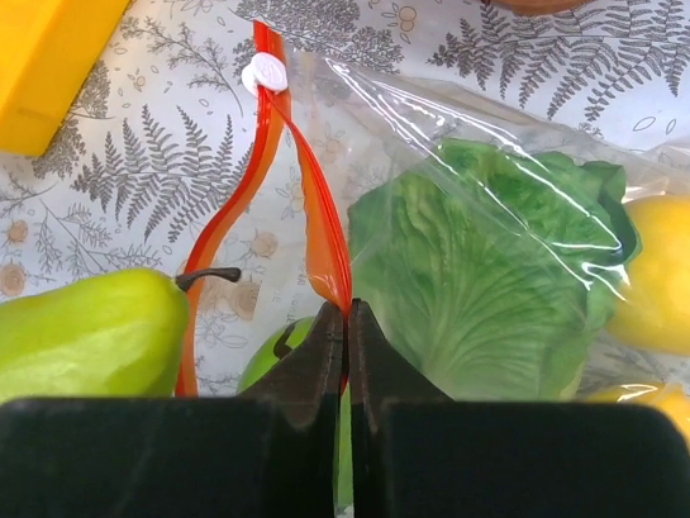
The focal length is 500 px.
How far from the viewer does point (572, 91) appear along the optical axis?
28.4 cm

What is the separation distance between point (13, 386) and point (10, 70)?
27.8cm

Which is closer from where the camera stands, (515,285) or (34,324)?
(34,324)

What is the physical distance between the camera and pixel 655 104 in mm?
271

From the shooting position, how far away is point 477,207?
8.35 inches

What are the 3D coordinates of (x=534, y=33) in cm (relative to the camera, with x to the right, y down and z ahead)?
(11.3, -13.4, 29.0)

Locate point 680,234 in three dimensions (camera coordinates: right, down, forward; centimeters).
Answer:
(14.6, -1.0, 21.1)

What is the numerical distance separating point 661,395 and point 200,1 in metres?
0.378

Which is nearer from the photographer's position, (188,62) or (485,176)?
(485,176)

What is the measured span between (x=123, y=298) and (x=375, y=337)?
0.080m

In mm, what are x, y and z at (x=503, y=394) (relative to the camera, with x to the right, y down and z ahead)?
(66, 56, 206)

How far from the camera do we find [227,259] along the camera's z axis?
34.7 cm

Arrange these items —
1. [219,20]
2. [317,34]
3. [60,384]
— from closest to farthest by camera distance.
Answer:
[60,384] → [317,34] → [219,20]

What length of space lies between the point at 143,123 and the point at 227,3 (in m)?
0.107

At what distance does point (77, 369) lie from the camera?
13.9cm

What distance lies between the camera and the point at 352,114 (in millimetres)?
317

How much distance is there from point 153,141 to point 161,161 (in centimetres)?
1.7

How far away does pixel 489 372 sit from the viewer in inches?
8.08

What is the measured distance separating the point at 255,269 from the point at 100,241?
13.2 cm

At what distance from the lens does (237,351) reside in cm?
34.4

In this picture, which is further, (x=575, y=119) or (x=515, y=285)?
(x=575, y=119)

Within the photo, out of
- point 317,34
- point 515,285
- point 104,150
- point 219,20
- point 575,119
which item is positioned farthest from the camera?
point 104,150

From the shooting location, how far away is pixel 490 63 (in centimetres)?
29.7
